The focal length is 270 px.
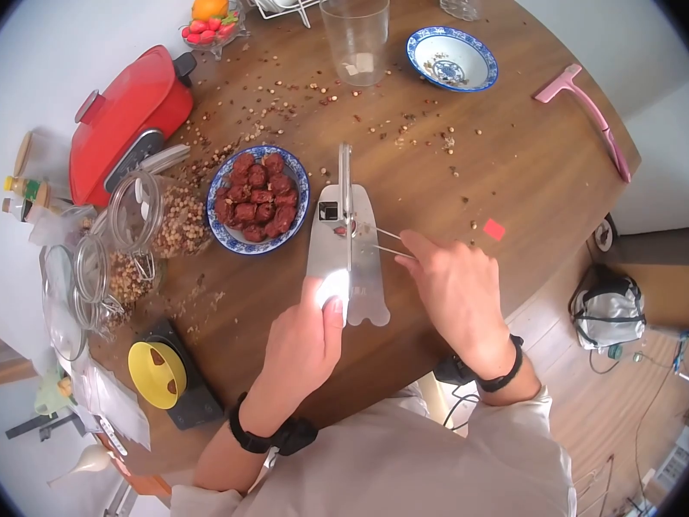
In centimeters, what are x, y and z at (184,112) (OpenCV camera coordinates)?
(-28.0, -25.7, 34.8)

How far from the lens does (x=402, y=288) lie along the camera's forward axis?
0.346 m

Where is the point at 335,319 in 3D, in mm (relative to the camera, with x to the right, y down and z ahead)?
(-8, 56, 238)

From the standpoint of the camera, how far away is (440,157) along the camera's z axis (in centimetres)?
33.5

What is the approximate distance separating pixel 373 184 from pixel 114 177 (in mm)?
450

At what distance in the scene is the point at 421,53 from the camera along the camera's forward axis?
0.327 m

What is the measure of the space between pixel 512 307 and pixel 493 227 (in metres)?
0.121

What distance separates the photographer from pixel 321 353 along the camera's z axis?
0.232 m

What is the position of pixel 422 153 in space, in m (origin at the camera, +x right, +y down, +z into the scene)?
(0.109, -0.147, 0.339)

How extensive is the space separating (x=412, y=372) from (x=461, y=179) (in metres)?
0.280

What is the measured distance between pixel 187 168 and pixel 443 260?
419mm

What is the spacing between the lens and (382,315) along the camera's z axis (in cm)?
34.1

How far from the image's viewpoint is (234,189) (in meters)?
0.304

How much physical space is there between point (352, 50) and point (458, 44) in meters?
0.187

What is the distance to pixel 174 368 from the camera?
309 mm

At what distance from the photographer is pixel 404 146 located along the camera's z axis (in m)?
0.342

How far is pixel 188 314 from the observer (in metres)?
0.373
